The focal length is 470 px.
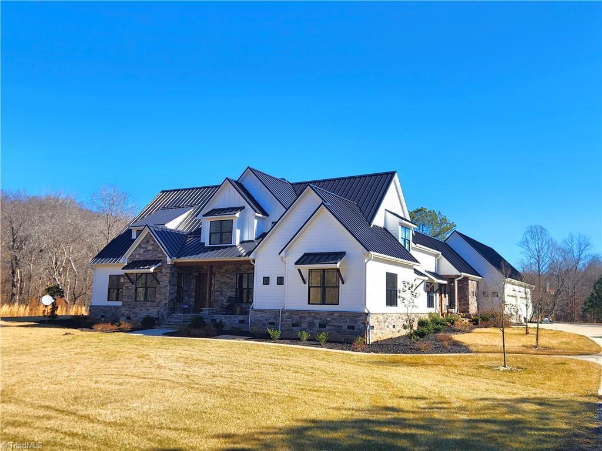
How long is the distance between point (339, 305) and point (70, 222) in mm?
33540

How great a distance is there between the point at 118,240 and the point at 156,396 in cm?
2340

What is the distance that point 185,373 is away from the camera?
11.9m

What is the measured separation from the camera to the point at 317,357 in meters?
15.7

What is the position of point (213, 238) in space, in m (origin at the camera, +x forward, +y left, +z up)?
(27.69, 5.13, -0.74)

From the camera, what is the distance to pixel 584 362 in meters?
15.8

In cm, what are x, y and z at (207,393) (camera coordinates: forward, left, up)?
(990, 197, -353)

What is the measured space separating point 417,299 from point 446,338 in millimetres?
5640

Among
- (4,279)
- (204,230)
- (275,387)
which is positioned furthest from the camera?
(4,279)

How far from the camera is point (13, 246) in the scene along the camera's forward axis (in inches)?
1585

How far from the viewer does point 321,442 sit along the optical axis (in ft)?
23.6

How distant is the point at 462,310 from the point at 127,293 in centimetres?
2385

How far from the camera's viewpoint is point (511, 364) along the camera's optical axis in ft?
49.5

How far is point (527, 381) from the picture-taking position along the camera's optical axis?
1257cm

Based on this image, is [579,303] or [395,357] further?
[579,303]

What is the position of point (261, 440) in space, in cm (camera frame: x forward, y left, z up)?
(716, 60, -327)

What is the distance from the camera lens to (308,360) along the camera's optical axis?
14859 millimetres

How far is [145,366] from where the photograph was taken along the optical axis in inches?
499

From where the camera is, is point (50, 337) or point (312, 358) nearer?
point (312, 358)

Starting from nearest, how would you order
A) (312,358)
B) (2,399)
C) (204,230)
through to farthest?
(2,399), (312,358), (204,230)

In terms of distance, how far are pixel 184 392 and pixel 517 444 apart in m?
6.35

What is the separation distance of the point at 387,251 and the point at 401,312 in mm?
3477

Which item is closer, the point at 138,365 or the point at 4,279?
the point at 138,365
